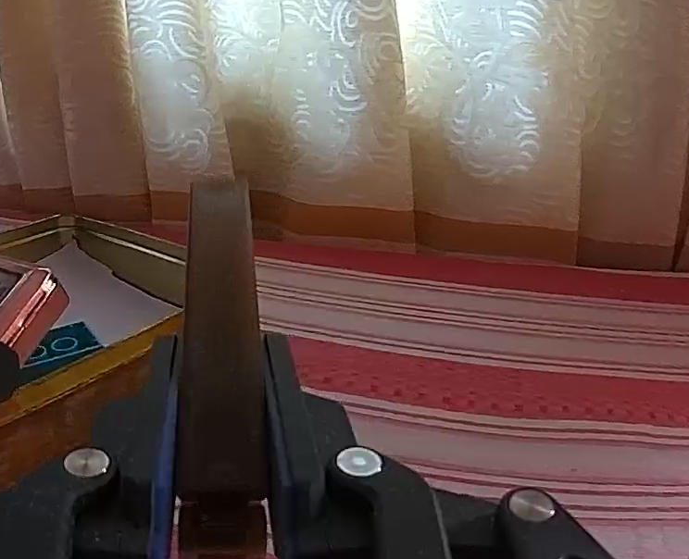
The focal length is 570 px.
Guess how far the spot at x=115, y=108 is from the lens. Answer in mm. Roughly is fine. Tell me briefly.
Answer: Maybe 490 mm.
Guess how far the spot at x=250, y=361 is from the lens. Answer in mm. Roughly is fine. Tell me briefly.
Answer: Maybe 106 mm.
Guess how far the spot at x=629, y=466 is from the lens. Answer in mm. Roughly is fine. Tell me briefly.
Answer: Maybe 256 mm.
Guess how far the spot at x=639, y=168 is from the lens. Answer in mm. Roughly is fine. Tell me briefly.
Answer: Maybe 451 mm.
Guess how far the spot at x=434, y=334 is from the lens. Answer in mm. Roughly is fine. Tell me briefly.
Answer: Maybe 380 mm.
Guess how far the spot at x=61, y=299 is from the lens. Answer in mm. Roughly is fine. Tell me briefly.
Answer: Maybe 169 mm.
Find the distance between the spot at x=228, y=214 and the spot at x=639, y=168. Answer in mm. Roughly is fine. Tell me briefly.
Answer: Somewhere around 437 mm.
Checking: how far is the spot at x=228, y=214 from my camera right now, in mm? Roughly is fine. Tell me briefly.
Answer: The spot at x=228, y=214 sits about 136 mm away.
